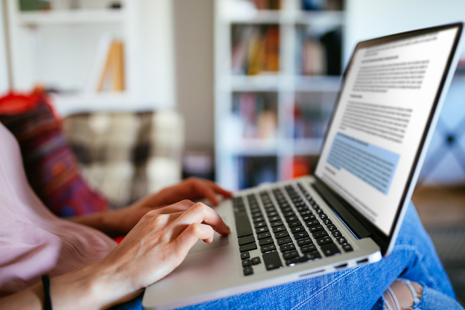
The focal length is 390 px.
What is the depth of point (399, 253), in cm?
42.4
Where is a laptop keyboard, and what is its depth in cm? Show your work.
Position in the image: (284, 228)
Edges: (236, 222), (349, 244)
Apparent size = sqrt((349 - 236)^2 + (244 - 222)^2) = 115 px
Real size ≈ 11.5 cm
Distance = focal length * real size / apparent size = 390 * 11.5 / 115 = 39.0 cm
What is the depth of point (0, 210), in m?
0.375
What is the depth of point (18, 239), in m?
0.368
